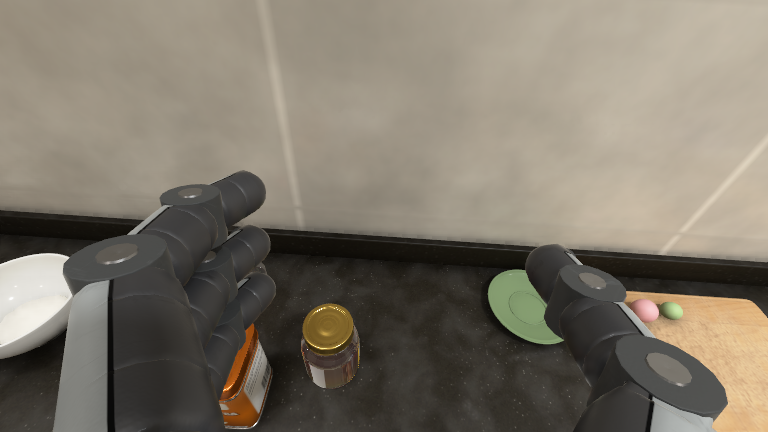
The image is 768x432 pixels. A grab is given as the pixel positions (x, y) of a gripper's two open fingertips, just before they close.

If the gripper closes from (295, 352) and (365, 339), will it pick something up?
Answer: Yes

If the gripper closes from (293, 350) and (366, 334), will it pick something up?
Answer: Yes

